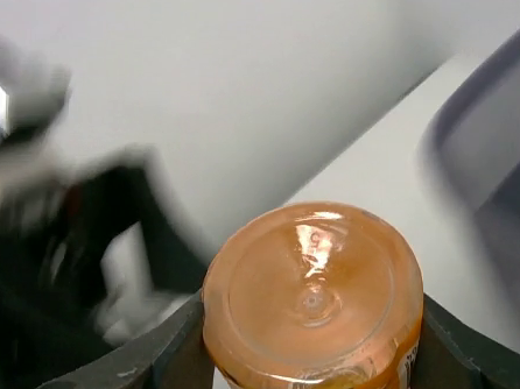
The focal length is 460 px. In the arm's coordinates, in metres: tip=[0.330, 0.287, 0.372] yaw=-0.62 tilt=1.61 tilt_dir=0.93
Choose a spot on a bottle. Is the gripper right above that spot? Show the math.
Bottle: at (313, 290)
Spot straight below the gripper: (310, 301)
Error right in the picture ≈ 0.011 m
Error up in the picture ≈ -0.014 m (measured in the arm's xy plane; from this camera angle, the point appears above the landing spot)
Picture right, in the arm's axes = (cos(yaw), sin(yaw)) = (cos(-0.62), sin(-0.62)) = (0.814, -0.581)
Picture up, in the arm's axes = (-sin(yaw), cos(yaw)) = (0.581, 0.814)
Move = error right × picture right + error up × picture up = 0.011 × (0.814, -0.581) + (-0.014) × (0.581, 0.814) = (0.001, -0.018) m
New position = tip + move = (0.330, 0.287) + (0.001, -0.018) = (0.331, 0.269) m
Length of the move = √(0.001² + (-0.018)²) = 0.018 m
Lined up (within 0.02 m)? 0.018 < 0.02, so yes
